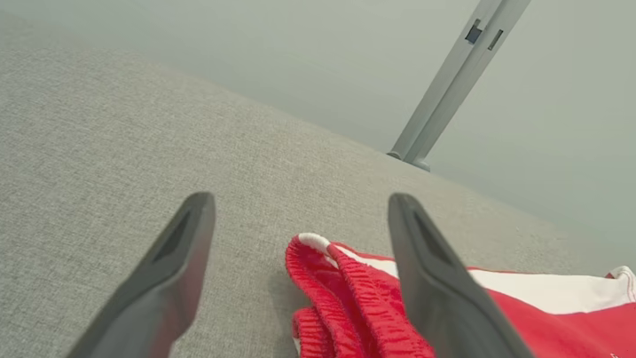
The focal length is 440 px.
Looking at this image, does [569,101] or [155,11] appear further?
[569,101]

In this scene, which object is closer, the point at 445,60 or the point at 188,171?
the point at 188,171

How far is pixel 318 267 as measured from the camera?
0.771 ft

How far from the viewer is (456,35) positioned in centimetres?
71.3

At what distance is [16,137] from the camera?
0.833ft

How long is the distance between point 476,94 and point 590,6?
207 mm

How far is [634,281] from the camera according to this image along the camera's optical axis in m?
0.381

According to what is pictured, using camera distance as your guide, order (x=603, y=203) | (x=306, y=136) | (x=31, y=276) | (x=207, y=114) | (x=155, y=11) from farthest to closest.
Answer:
1. (x=603, y=203)
2. (x=155, y=11)
3. (x=306, y=136)
4. (x=207, y=114)
5. (x=31, y=276)

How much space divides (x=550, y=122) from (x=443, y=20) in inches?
10.88

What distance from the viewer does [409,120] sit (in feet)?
2.594

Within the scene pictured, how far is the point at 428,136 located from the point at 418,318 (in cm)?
75.6

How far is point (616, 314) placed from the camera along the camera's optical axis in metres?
0.346

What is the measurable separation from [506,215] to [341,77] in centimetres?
38.3

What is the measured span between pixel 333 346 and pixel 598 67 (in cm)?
75.2

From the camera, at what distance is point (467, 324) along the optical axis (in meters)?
0.074

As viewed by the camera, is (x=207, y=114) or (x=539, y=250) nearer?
(x=207, y=114)

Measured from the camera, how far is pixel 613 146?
81.3 centimetres

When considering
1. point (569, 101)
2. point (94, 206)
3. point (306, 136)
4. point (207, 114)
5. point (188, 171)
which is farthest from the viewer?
point (569, 101)

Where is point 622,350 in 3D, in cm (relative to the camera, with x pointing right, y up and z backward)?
(21.5, -12.1, -31.2)

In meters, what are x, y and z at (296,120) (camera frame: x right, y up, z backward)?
(-0.022, 0.061, -0.451)

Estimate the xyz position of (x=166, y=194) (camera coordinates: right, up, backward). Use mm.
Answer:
(-95, -9, -267)

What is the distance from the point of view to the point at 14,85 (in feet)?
0.968

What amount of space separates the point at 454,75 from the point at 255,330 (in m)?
0.644
